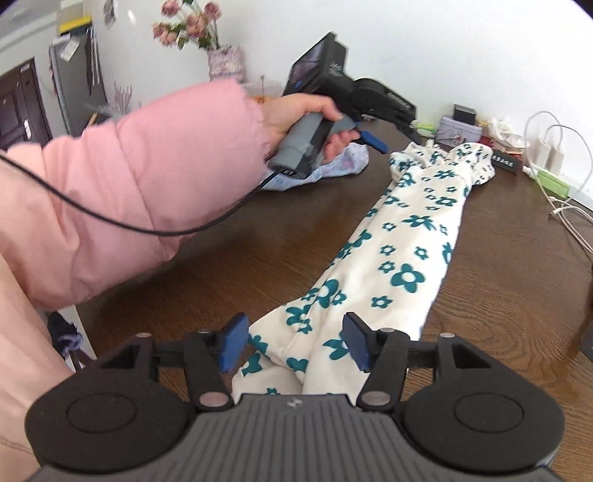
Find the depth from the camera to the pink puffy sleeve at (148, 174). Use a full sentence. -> The pink puffy sleeve at (148, 174) lies at roughly 8.2 inches from the camera.
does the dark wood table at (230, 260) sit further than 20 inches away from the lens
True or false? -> False.
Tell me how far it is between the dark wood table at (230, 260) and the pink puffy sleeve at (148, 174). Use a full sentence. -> The dark wood table at (230, 260) and the pink puffy sleeve at (148, 174) are 5.7 inches apart.
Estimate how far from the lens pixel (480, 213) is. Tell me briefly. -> The camera sees pixel (480, 213) at a depth of 14.9 inches.
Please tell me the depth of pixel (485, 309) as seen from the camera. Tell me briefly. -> Judging by eye, pixel (485, 309) is 9.7 inches from the camera.
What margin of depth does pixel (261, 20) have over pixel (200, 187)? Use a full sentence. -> The additional distance from the camera to pixel (261, 20), beyond pixel (200, 187), is 18.7 inches.
